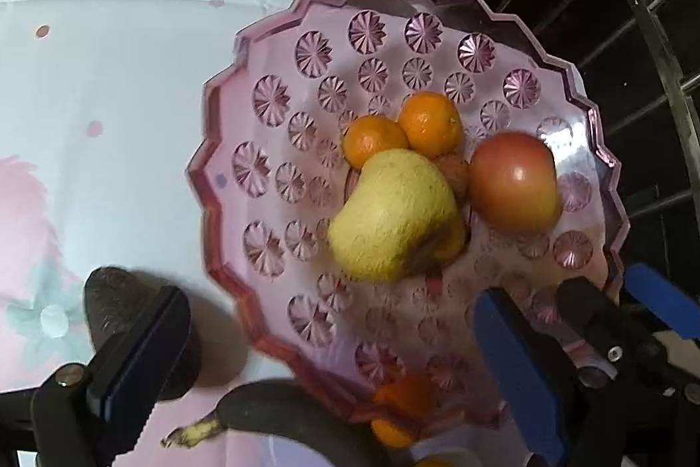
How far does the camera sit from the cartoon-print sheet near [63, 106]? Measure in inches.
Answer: I'd estimate 9.6 inches.
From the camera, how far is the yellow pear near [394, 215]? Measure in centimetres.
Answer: 19.0 centimetres or so.
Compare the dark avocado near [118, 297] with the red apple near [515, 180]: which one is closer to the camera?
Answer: The closer one is the dark avocado.
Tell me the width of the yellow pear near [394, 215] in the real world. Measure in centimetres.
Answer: About 6.9 centimetres across.
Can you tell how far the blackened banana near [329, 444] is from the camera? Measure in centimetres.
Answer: The camera is 19.1 centimetres from the blackened banana near [329, 444].
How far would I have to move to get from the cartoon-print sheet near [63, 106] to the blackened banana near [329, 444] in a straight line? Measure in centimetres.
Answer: About 27.8 centimetres.
